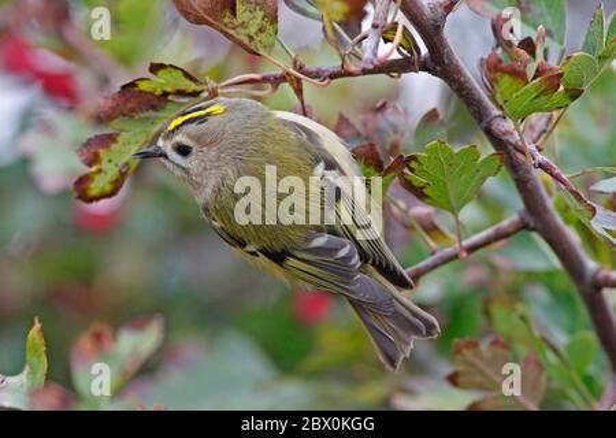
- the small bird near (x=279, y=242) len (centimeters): 9
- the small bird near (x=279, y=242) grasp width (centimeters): 4
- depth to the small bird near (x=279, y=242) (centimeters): 42
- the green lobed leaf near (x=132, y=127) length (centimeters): 4
